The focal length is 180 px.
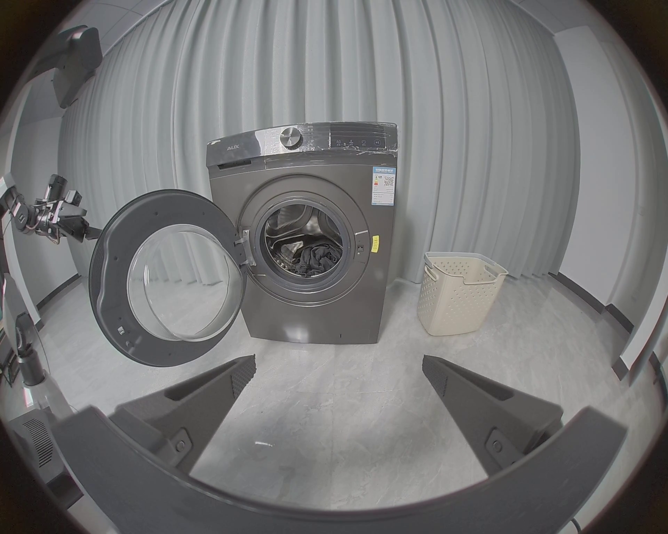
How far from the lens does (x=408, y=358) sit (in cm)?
69.0

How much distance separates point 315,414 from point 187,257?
1.400 m

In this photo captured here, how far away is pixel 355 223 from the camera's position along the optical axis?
53.8cm

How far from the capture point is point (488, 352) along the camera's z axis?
642 millimetres

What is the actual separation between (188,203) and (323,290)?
50.0cm

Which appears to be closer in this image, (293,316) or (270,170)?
(270,170)

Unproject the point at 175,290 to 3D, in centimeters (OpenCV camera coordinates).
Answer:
(-129.6, 19.1, 117.4)

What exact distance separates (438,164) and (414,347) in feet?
3.314

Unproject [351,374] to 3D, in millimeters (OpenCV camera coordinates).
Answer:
(68, 421, 640)

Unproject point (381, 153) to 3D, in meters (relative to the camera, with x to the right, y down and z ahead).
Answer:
(0.126, -0.305, 0.431)

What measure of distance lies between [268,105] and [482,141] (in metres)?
1.303

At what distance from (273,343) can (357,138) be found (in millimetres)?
859

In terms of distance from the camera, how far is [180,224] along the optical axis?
36.6cm

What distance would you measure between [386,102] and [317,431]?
4.911 feet

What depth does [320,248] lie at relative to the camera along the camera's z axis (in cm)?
76.2

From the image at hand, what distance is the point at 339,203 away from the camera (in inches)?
20.24

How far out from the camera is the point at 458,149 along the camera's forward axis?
0.830 metres

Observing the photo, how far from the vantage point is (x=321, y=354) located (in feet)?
2.402

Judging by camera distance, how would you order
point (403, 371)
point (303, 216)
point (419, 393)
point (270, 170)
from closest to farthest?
point (270, 170) < point (419, 393) < point (403, 371) < point (303, 216)

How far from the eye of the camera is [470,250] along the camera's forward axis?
111.1cm

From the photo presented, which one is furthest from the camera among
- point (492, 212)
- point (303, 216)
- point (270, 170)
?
point (492, 212)

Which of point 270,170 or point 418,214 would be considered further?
point 418,214
